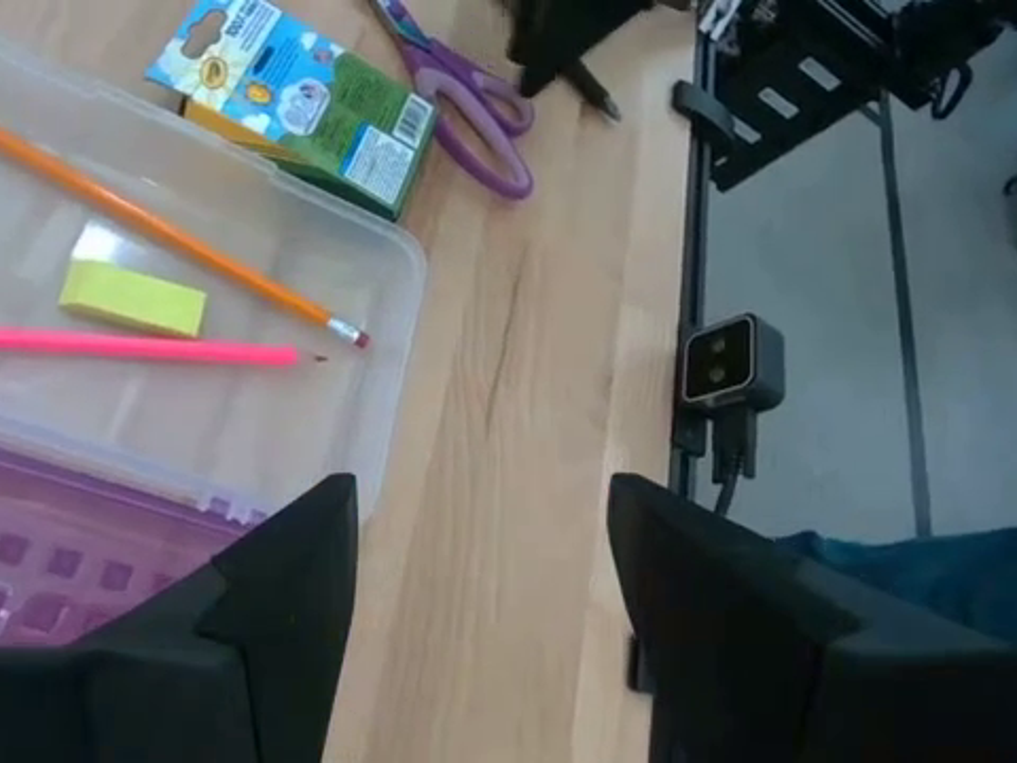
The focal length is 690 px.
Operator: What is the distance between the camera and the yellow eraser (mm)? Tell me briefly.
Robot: I'd say 252 mm.
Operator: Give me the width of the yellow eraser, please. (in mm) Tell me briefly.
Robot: About 20 mm.
